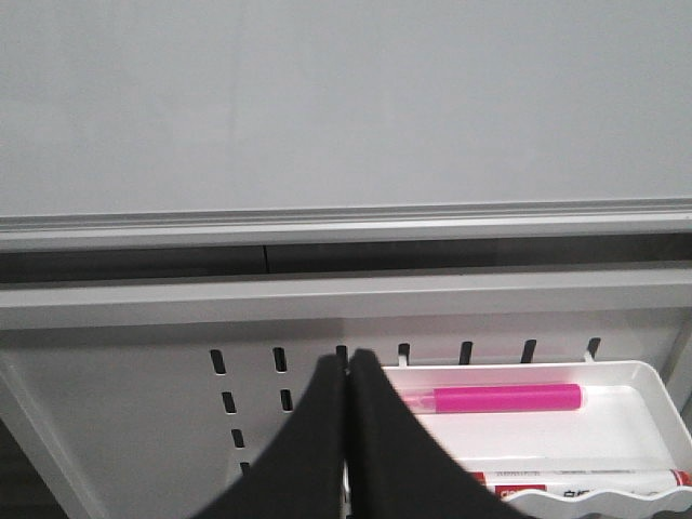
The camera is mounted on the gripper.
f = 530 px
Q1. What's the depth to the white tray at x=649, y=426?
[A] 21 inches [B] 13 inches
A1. B

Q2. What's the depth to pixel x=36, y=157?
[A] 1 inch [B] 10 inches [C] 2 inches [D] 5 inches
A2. B

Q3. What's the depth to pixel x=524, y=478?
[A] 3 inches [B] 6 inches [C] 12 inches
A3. C

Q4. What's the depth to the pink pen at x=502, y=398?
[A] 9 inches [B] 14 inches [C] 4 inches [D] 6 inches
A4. B

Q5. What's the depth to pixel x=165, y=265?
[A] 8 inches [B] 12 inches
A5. B

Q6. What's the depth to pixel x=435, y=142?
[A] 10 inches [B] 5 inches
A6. A

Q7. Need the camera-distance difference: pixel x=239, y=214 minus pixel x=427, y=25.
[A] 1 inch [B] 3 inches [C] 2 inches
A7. C

